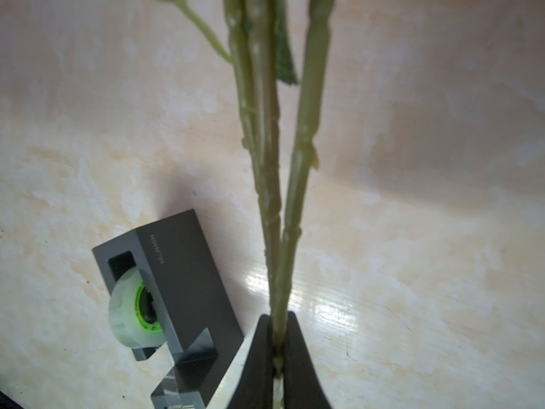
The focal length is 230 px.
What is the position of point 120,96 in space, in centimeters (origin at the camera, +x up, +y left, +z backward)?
(9.0, 13.6, -20.6)

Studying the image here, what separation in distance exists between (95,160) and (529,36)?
0.332m

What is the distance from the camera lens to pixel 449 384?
15.4 cm

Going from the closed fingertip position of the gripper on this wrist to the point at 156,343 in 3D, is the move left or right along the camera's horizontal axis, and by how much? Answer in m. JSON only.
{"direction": "left", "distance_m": 0.078}

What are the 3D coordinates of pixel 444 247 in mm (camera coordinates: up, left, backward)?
(-25, -109, -143)

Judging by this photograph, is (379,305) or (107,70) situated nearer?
(379,305)

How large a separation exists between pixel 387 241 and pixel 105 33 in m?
0.283

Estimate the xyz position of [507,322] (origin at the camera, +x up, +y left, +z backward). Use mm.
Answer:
(-67, -144, -138)

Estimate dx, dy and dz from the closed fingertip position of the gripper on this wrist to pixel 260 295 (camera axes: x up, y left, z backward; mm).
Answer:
(-22, 13, -95)

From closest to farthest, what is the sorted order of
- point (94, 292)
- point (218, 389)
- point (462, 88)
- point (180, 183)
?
point (462, 88)
point (180, 183)
point (218, 389)
point (94, 292)

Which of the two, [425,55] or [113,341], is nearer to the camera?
[425,55]

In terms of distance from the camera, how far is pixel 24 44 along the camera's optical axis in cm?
23.4

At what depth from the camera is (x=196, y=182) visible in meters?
0.195

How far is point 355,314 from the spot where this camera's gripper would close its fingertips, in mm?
95

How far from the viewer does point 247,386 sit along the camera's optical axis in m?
0.063

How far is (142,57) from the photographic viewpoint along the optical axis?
193 mm

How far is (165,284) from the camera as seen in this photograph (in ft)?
0.504

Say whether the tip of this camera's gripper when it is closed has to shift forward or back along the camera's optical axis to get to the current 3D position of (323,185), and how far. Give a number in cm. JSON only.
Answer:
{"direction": "forward", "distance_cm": 6.5}

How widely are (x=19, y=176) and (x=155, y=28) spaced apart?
232 millimetres

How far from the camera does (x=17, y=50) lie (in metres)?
0.238

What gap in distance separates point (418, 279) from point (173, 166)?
204mm

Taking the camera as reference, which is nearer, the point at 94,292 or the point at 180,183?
the point at 180,183

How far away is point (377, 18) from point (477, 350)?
205mm

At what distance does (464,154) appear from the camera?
132 millimetres

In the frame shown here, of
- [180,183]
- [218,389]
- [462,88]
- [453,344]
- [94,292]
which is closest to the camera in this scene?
[462,88]

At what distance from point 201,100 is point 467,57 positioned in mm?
177

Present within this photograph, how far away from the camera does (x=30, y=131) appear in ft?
0.818
